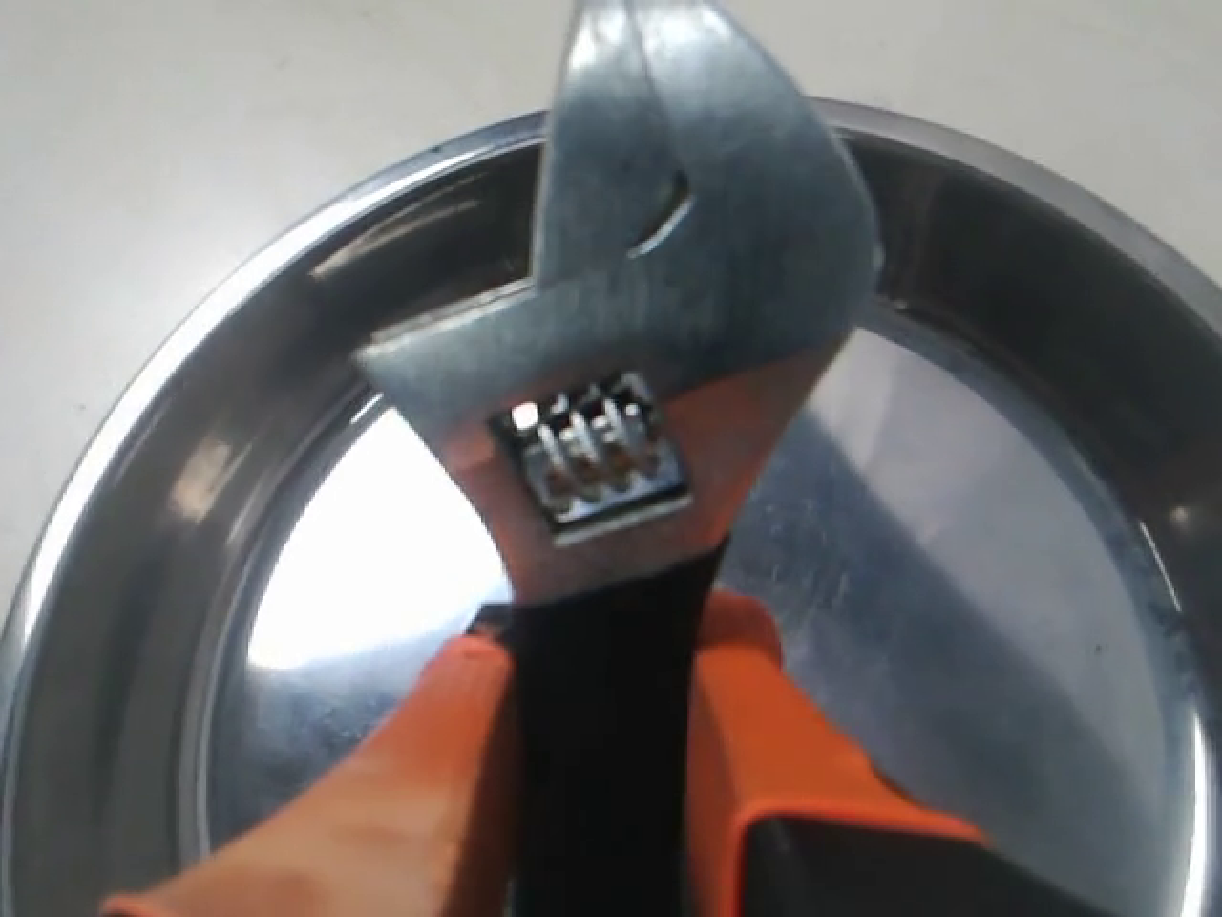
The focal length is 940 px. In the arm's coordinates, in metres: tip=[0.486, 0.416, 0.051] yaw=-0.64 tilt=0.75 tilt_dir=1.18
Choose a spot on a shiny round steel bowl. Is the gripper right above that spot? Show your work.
Shiny round steel bowl: pixel (978, 539)
Going straight down, the gripper lands at: (604, 669)
Gap right in the picture ≈ 0.058 m
Gap up in the picture ≈ 0.031 m
Picture right, in the arm's axes = (cos(yaw), sin(yaw)) = (cos(-0.64), sin(-0.64)) = (0.802, -0.597)
Picture up, in the arm's axes = (-sin(yaw), cos(yaw)) = (0.597, 0.802)
Move = gap right · picture right + gap up · picture up = 0.058 · (0.802, -0.597) + 0.031 · (0.597, 0.802) = (0.065, -0.010) m
Target = tip + move = (0.486, 0.416) + (0.065, -0.010) = (0.551, 0.406) m
Distance to move = √(0.065² + (-0.010)²) = 0.066 m
Lined up (within 0.02 m)? 0.066 ≥ 0.02, so no
